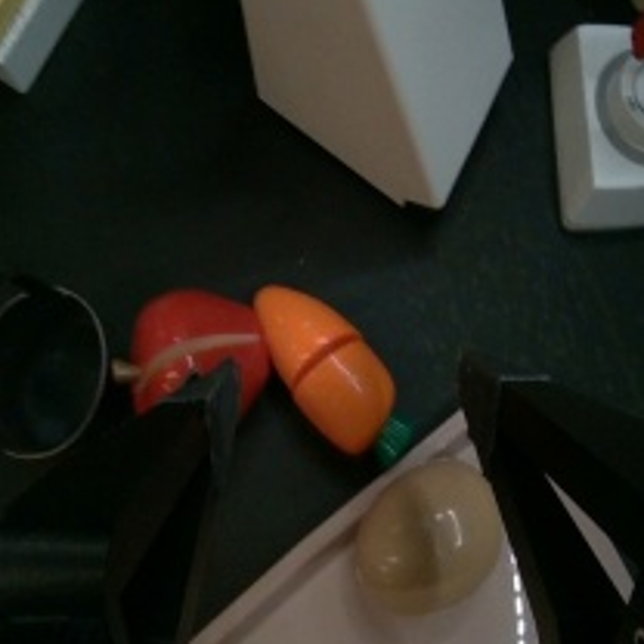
line length the spot at pixel x=577, y=137 to the red pepper at x=202, y=342: 18.8 cm.
camera-to-spot at pixel x=435, y=574 distance: 17.8 cm.
distance camera to the spot at pixel x=518, y=617: 20.8 cm.
